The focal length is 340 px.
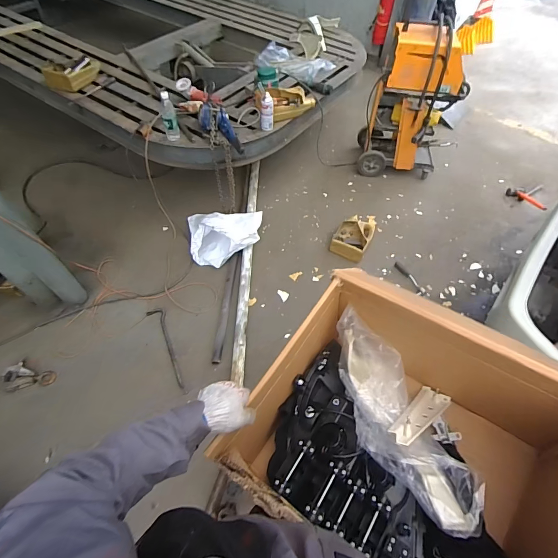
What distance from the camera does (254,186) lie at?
227.6 cm

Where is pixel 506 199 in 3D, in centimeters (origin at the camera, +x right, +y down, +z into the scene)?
(159.7, -55.4, 234.9)

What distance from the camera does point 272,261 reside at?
6.350ft

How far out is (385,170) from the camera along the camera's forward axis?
95.61 inches

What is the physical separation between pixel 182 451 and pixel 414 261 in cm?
181.4

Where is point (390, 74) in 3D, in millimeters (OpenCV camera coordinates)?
(658, -1205, 1978)

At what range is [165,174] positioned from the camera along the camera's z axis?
75.72 inches

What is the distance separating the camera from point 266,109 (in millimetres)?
1731

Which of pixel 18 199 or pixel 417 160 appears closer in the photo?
pixel 18 199

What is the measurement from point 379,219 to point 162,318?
1464mm

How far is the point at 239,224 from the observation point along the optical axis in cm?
195.1

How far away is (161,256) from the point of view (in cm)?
197.8

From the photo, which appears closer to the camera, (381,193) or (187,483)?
(187,483)

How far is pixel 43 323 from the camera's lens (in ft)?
5.281

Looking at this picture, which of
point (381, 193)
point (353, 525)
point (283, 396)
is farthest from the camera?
point (381, 193)

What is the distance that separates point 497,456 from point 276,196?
6.090 feet

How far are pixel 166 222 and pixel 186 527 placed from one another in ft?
6.234

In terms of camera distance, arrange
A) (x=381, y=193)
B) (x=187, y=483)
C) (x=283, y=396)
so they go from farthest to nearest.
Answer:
(x=381, y=193) → (x=187, y=483) → (x=283, y=396)

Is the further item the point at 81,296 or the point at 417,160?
the point at 417,160

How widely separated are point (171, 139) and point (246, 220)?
1.936 ft

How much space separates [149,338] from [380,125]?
199.0 cm

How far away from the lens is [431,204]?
2.295 m

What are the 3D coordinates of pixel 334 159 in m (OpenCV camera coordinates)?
(0.413, -0.881, 2.481)
